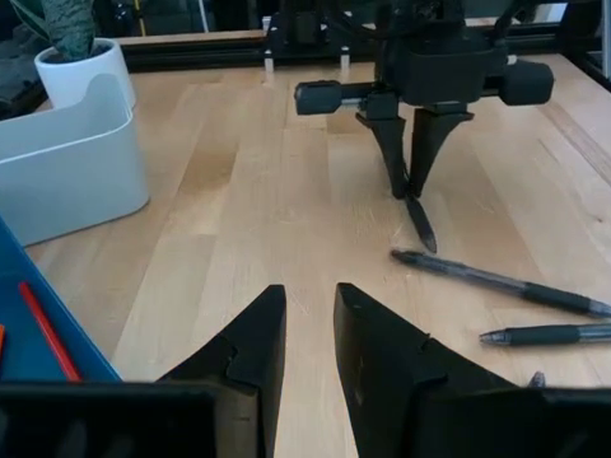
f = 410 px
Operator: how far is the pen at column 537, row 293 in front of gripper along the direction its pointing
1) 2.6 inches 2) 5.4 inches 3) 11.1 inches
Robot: 2
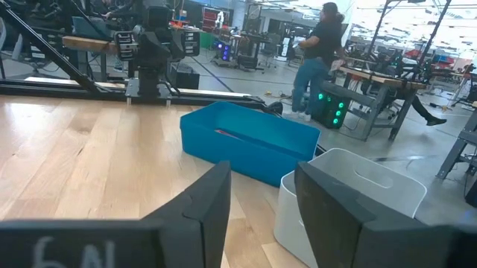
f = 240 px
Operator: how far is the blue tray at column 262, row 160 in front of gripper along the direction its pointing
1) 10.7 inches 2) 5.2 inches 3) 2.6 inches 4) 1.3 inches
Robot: 1
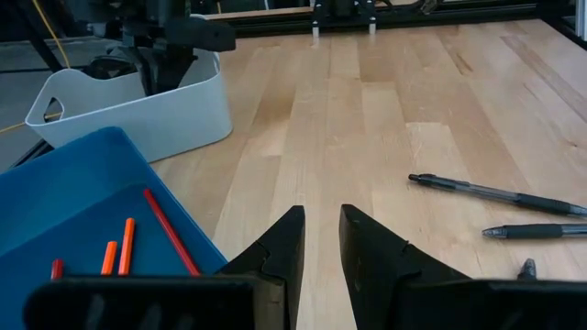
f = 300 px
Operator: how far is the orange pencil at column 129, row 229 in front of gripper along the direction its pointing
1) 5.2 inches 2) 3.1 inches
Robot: 1
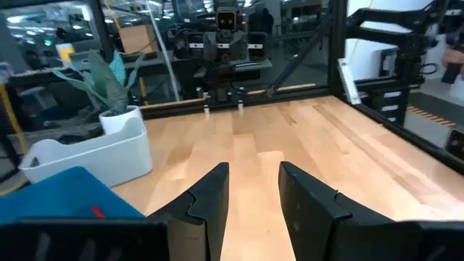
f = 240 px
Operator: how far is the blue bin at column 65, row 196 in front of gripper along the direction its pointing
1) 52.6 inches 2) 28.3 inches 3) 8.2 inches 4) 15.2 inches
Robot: 3
